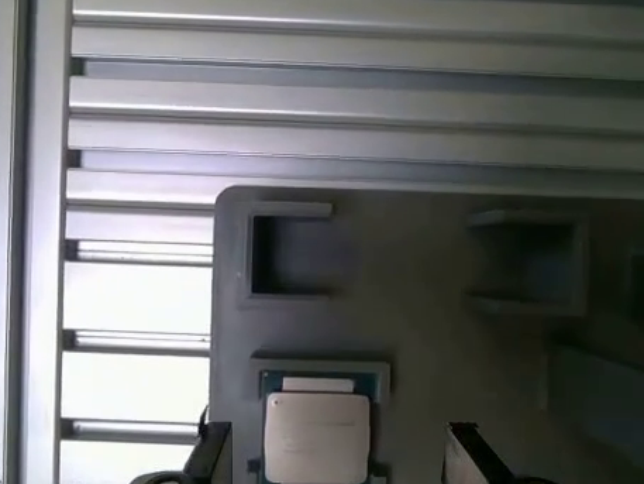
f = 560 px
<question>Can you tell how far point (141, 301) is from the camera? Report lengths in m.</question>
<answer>0.239 m.</answer>
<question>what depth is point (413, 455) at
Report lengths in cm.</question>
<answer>23.7 cm.</answer>
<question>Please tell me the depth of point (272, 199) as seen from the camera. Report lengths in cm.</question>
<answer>23.7 cm.</answer>
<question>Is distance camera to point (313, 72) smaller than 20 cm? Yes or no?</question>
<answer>No.</answer>
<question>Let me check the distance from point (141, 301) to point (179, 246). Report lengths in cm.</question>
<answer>2.9 cm.</answer>
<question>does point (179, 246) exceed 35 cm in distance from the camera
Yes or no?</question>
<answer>No.</answer>
